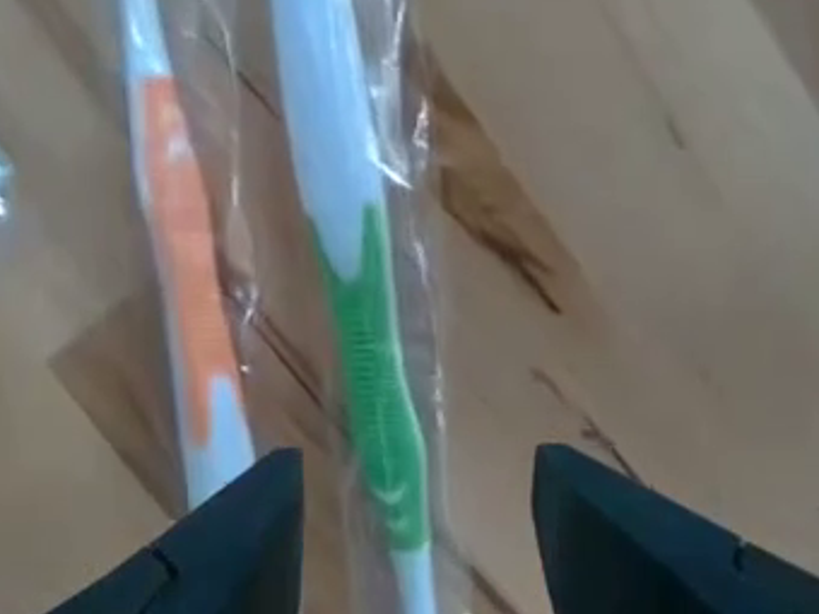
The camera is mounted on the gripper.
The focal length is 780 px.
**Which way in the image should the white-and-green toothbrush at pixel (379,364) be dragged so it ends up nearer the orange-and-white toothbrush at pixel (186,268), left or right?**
left

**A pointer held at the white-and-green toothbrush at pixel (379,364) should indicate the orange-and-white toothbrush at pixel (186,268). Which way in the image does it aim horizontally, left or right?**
left

